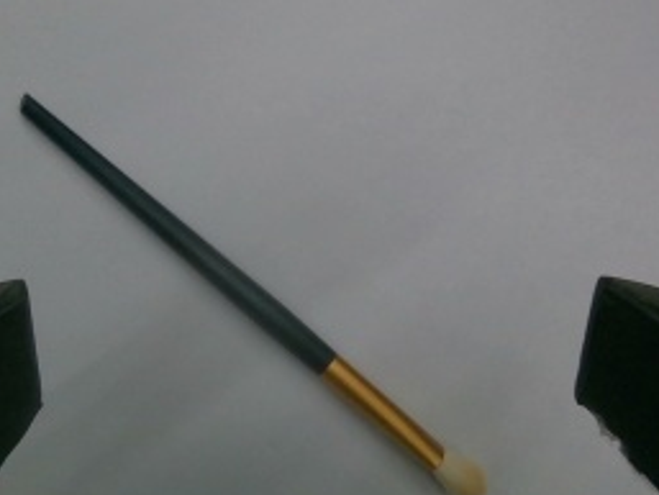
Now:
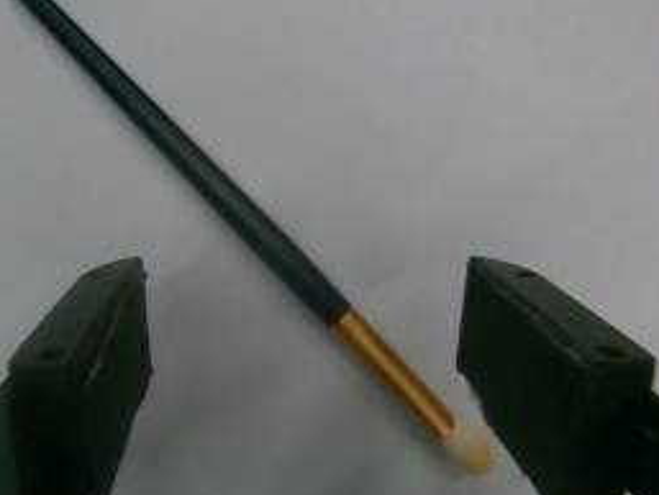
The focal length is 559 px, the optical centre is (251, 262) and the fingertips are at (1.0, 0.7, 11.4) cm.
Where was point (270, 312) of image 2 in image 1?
[254, 361]
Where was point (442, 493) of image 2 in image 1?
out of view
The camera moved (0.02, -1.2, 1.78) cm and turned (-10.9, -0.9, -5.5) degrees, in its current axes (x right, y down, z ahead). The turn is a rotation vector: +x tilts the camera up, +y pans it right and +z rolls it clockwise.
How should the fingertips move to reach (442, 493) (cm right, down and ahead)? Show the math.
In image 1: out of view, so can't triangulate
Estimated depth ≈ 13.2 cm
Right of the camera = (x − centre x) × depth / focal length = (442 − 251) × 13.2 / 559 = 4.5 cm
Down from the camera = (y − centre y) × depth / focal length = (493 − 262) × 13.2 / 559 = 5.5 cm
From the fingertips = (right, down, depth) − fingertips = (4.5, 5.5, 13.2) − (1.0, 0.7, 11.4) = (3.5, 4.8, 1.8) cm
Between the fingers? no
